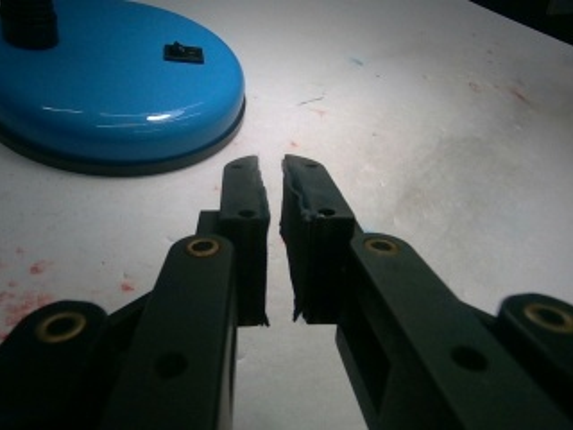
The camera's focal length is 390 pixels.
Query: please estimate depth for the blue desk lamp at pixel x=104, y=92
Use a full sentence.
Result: The blue desk lamp at pixel x=104, y=92 is at a depth of 17.2 cm.
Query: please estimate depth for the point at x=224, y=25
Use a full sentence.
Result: The point at x=224, y=25 is at a depth of 30.4 cm.
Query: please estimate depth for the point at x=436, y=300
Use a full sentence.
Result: The point at x=436, y=300 is at a depth of 6.3 cm.
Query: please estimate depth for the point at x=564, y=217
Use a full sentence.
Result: The point at x=564, y=217 is at a depth of 24.6 cm.
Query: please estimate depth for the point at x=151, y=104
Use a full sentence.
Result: The point at x=151, y=104 is at a depth of 17.6 cm.
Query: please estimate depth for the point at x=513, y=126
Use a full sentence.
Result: The point at x=513, y=126 is at a depth of 31.1 cm.
